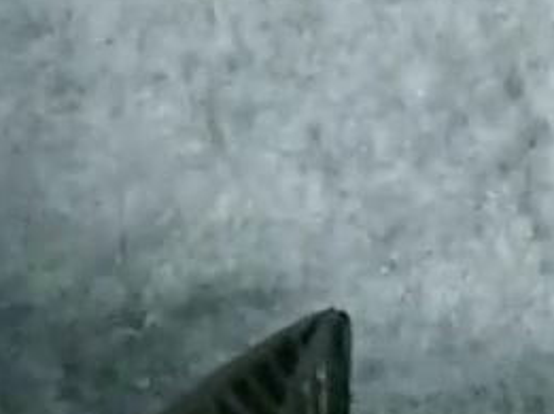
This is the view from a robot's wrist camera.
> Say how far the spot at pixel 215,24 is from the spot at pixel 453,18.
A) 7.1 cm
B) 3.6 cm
B
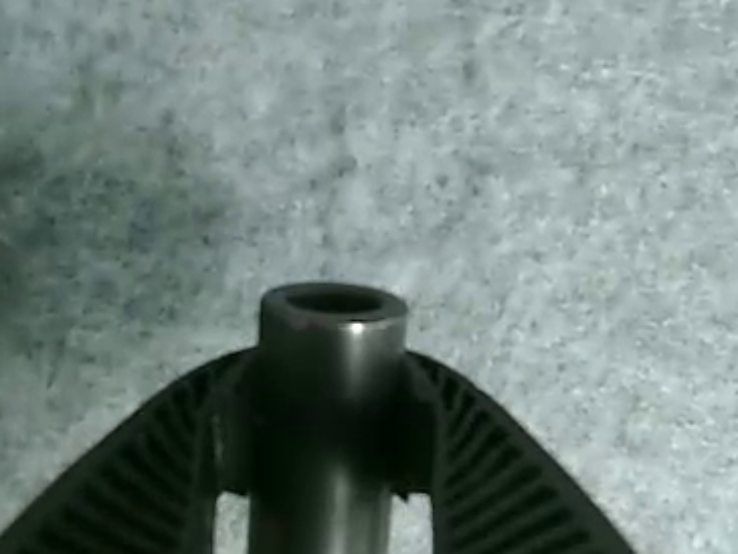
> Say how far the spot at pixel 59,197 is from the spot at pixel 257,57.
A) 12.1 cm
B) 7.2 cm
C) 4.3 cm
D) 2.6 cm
C
